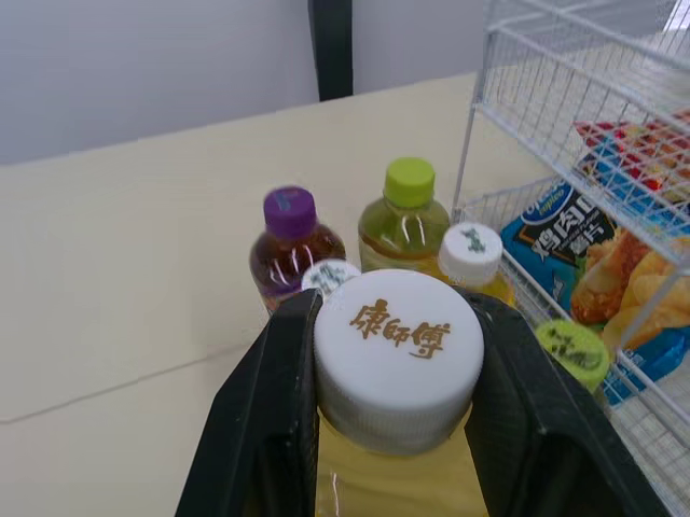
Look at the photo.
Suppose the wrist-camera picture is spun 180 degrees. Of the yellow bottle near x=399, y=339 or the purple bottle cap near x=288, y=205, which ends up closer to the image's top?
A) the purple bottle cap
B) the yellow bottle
B) the yellow bottle

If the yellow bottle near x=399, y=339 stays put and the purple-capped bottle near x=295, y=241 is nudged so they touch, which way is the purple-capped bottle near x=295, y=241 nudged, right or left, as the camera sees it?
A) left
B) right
B) right

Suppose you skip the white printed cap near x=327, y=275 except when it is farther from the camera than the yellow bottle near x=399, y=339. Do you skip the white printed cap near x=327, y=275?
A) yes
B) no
B) no

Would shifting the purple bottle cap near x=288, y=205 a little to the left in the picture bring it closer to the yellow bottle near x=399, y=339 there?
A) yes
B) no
B) no

